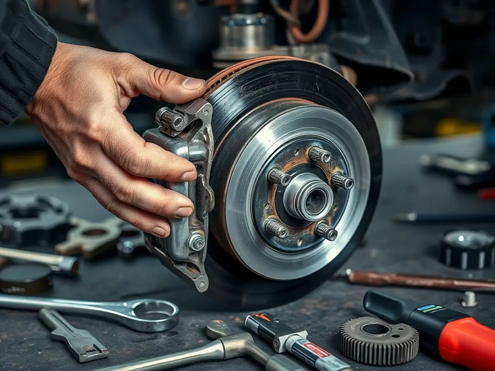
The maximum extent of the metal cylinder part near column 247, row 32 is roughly 6.6 centimetres.
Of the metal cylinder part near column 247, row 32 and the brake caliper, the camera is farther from the metal cylinder part.
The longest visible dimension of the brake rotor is 25.7 centimetres.
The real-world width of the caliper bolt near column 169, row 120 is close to 1.8 centimetres.
